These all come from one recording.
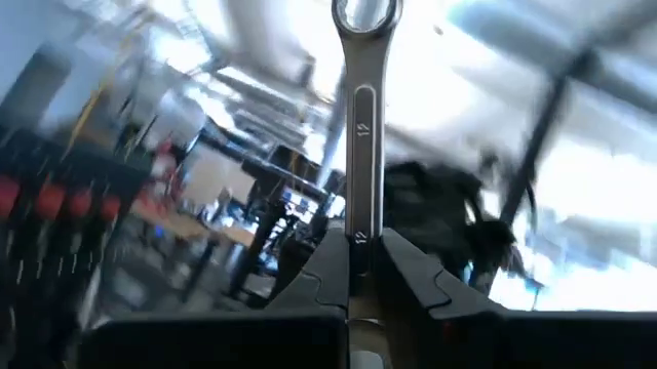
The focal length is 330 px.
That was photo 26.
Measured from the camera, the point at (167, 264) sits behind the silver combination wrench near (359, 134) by two hundred two centimetres.
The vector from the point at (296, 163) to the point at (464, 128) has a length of two hundred thirty-seven centimetres.
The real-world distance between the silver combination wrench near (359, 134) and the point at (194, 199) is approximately two hundred twenty-six centimetres.
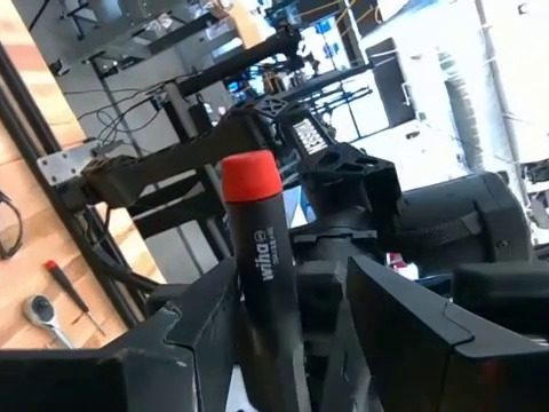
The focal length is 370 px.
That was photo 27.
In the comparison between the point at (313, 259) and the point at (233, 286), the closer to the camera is the point at (233, 286).
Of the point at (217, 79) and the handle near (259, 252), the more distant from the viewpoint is the point at (217, 79).
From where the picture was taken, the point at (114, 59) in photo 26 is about four hundred thirty centimetres away.
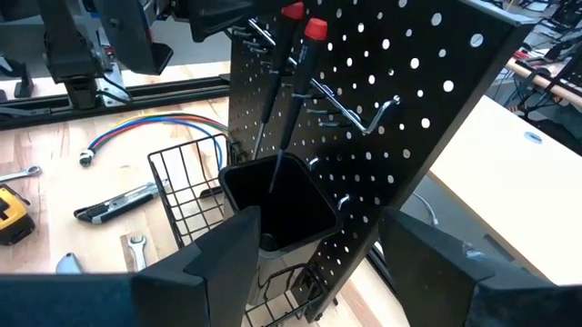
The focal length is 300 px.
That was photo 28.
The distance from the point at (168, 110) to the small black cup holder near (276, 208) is fifty-one centimetres.
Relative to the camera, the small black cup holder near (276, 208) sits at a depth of thirty-two centimetres.
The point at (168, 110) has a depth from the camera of seventy centimetres.
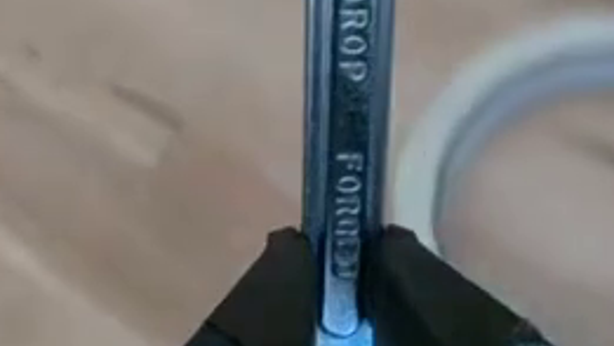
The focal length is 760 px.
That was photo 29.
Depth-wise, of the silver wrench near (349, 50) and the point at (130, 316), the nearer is the silver wrench near (349, 50).
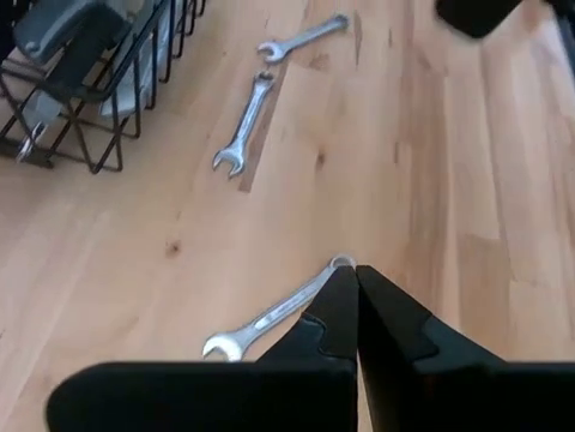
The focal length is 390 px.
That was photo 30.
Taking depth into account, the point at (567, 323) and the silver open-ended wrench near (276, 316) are twenty-four centimetres apart.
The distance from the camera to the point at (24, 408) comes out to twenty-one centimetres.
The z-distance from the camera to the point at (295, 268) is twenty-eight centimetres.
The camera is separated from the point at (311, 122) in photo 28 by twenty-seven centimetres.
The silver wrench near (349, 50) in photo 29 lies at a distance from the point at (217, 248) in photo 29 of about twelve centimetres.
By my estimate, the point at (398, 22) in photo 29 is twenty-one centimetres from the camera.
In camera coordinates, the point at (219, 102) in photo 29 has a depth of twenty-two centimetres.
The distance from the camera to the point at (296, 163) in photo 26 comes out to four hundred eighty-four centimetres.
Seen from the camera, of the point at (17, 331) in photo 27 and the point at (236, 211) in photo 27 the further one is the point at (17, 331) in photo 27.
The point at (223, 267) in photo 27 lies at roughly nine centimetres from the camera.
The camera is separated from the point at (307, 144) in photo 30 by thirty-four centimetres.
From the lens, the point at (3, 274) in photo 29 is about twenty-one centimetres away.
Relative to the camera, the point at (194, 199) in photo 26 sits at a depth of two hundred sixteen centimetres.
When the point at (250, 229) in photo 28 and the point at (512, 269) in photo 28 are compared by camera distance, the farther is the point at (250, 229) in photo 28.
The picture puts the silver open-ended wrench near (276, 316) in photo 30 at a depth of twenty-six centimetres.
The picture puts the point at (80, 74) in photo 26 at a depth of four hundred fifteen centimetres.
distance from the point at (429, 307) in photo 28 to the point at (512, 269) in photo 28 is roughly two centimetres
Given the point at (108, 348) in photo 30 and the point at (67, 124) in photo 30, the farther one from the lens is the point at (67, 124) in photo 30.
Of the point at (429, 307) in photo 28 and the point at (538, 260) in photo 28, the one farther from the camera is the point at (538, 260) in photo 28.
